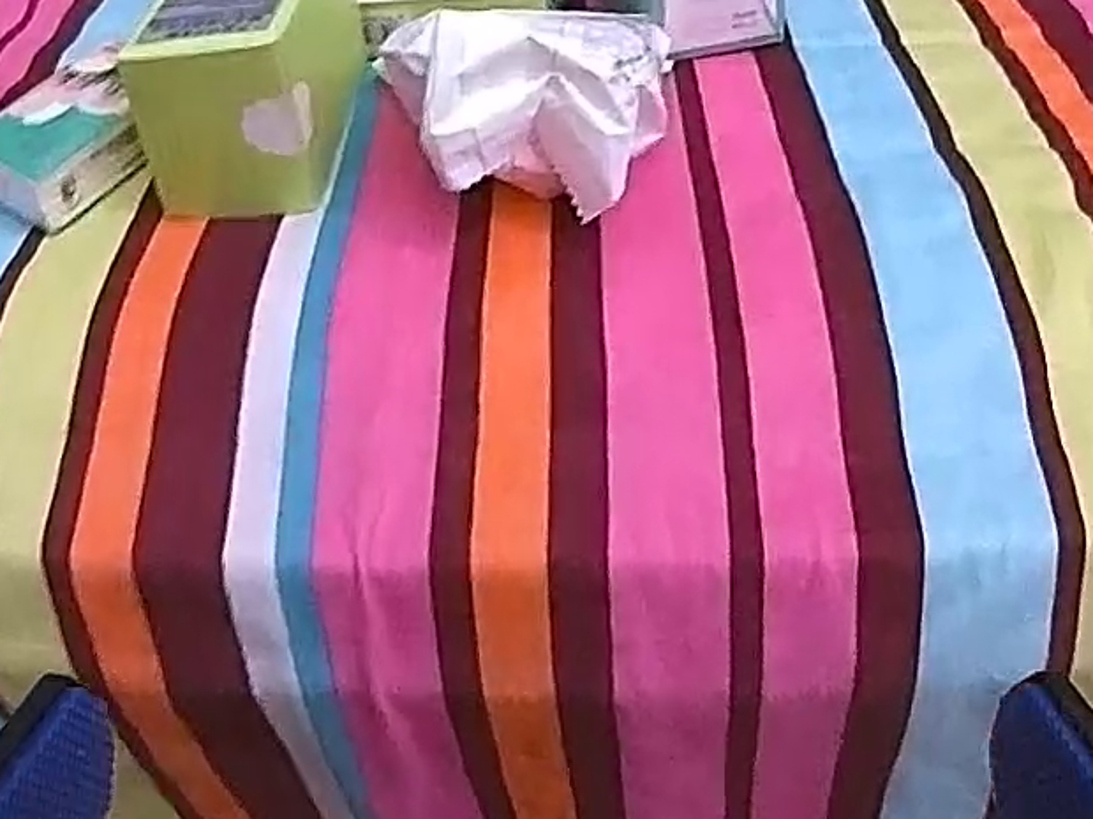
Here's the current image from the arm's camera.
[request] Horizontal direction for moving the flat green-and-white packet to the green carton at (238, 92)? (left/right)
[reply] right
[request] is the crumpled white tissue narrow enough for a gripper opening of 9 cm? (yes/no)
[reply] yes
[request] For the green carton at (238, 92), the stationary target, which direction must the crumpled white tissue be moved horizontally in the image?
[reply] left
